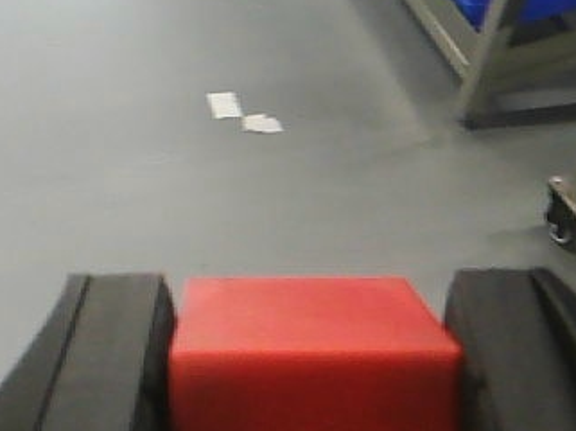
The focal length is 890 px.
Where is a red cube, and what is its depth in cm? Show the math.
Location: (314, 385)
Edges: (173, 414), (454, 414)
Apparent span = 454 - 173 = 281 px
Real span ~ 3.2 cm
Distance = focal length * real span / apparent span = 890 * 3.2 / 281 = 10.1 cm
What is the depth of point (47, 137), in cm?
147.4
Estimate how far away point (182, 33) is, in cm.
174.0
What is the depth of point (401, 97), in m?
1.693
